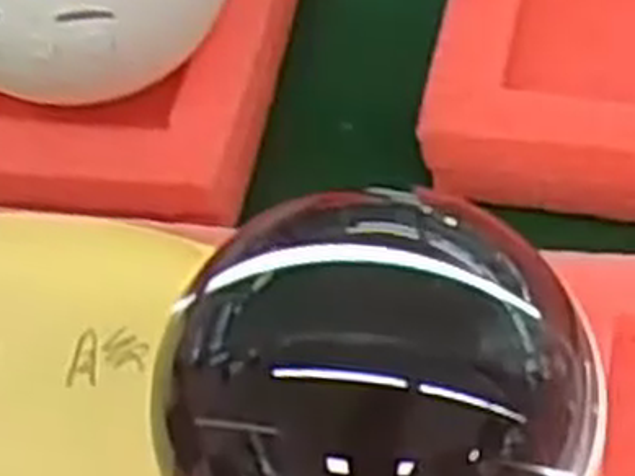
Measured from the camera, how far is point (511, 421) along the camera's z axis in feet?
0.681

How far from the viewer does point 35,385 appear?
0.269 m

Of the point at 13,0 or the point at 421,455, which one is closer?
the point at 421,455

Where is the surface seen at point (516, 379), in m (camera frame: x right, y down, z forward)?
(0.032, 0.023, 0.206)

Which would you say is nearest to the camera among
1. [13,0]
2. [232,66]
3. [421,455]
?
[421,455]

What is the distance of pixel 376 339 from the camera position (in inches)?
8.17

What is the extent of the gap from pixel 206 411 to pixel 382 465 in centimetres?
2.9

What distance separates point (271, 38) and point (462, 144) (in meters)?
0.064

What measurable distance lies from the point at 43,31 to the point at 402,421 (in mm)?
127

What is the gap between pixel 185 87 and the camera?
1.031 feet

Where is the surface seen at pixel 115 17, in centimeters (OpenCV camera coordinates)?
(-4.2, -4.6, 28.3)

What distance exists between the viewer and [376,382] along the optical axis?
0.675ft

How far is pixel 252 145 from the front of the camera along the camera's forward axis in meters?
0.323

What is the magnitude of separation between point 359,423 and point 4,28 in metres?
0.129

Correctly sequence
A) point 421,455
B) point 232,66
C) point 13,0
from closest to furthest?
point 421,455 → point 13,0 → point 232,66

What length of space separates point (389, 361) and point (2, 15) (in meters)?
0.126

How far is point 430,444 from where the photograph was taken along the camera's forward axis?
206mm

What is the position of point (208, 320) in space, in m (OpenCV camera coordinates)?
(-0.017, 0.013, 0.210)

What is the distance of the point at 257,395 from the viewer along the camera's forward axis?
206 millimetres

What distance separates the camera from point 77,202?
298 millimetres

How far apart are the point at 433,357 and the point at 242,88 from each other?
12.9cm

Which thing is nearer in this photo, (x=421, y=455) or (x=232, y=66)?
(x=421, y=455)
